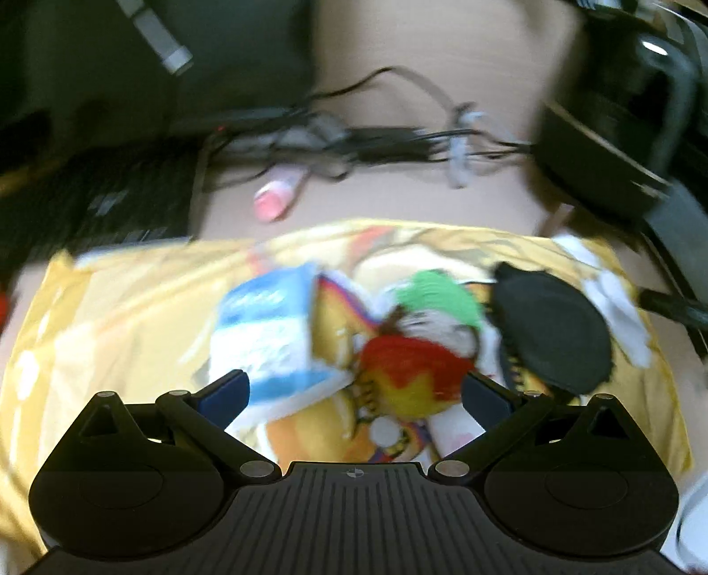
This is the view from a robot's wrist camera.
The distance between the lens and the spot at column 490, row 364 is 25 centimetres.
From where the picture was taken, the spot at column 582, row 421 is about 7 centimetres away.
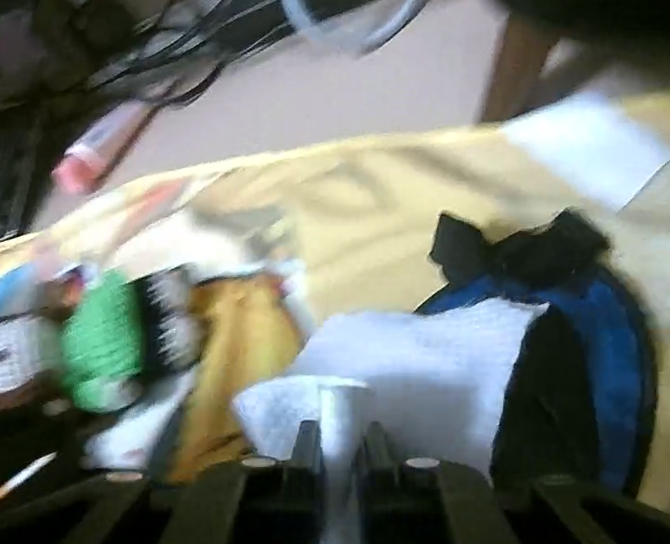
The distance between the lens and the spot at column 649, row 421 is 15 centimetres.
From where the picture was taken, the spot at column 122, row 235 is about 37 centimetres away.
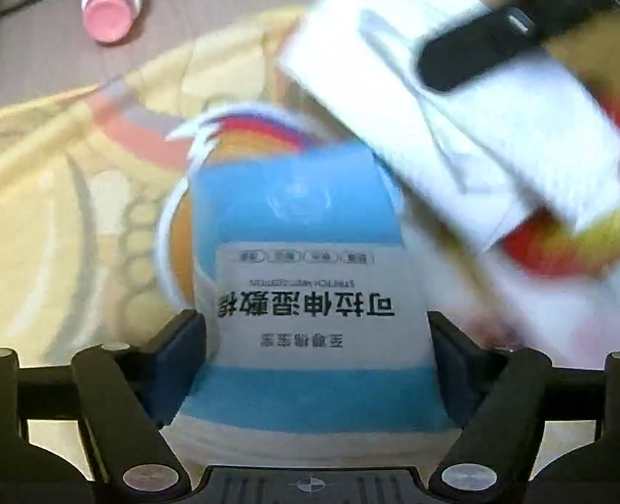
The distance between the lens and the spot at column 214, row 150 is 23 centimetres.
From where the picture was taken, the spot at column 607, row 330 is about 19 centimetres away.
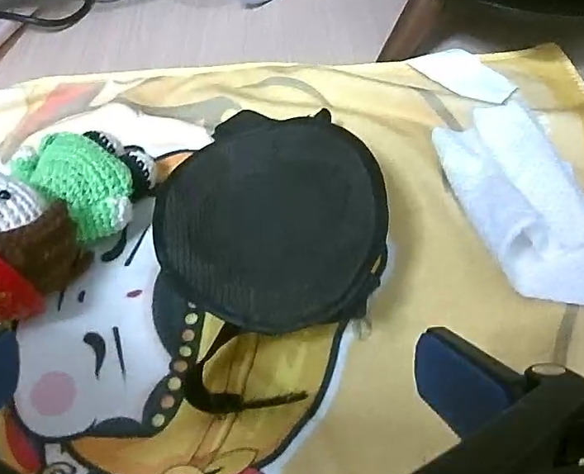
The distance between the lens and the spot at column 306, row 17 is 42 centimetres.
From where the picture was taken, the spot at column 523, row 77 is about 36 centimetres away.
